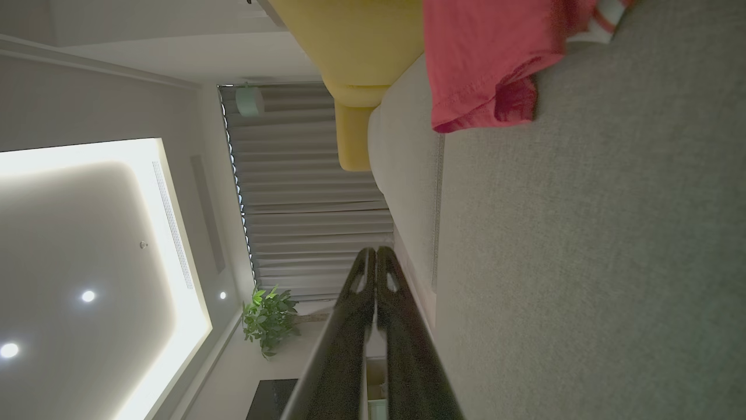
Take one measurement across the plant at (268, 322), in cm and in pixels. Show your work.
Physical size ~ 59.8 cm
Opposite edges: (243, 326), (294, 318)
Size in pixels = sqrt((294 - 243)**2 + (326 - 318)**2) = 52 px
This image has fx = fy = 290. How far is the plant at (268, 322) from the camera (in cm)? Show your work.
Distance from the camera = focal length * physical size / size in pixels = 290 * 59.8 / 52 = 333.5 cm
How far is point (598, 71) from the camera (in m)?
0.128
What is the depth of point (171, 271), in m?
2.993
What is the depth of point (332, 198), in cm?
381.3
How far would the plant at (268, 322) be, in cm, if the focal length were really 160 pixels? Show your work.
Distance from the camera = focal length * physical size / size in pixels = 160 * 59.8 / 52 = 184.0 cm
